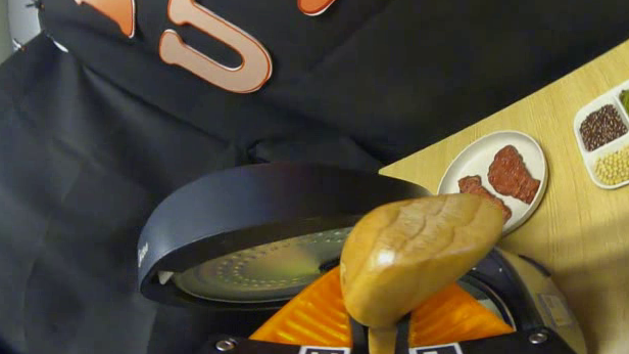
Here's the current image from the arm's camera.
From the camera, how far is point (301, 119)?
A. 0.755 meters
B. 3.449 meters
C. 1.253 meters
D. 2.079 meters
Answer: A
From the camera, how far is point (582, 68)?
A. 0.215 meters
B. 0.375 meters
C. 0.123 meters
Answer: B
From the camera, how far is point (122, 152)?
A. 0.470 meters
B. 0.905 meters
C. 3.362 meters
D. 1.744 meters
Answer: B
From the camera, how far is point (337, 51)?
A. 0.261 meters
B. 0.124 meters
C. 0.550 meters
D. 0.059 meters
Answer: C
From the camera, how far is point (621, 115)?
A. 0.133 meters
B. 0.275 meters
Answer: B
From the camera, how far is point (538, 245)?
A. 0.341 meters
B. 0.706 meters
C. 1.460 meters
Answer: A
